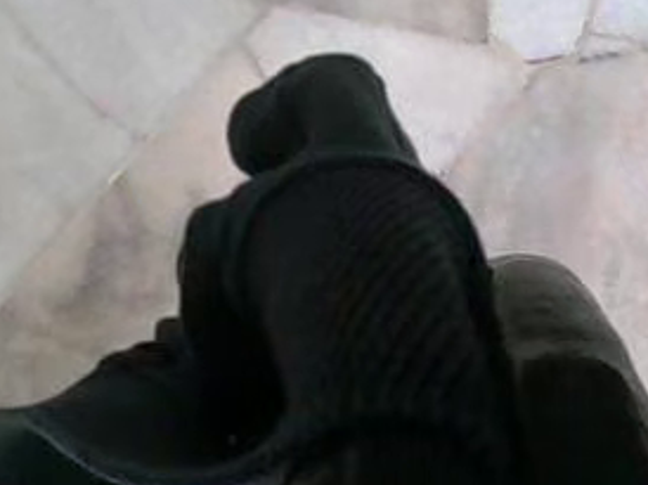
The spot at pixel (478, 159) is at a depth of 67.0 cm.
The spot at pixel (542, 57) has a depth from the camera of 68.5 cm.
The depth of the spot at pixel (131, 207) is 64.8 cm.
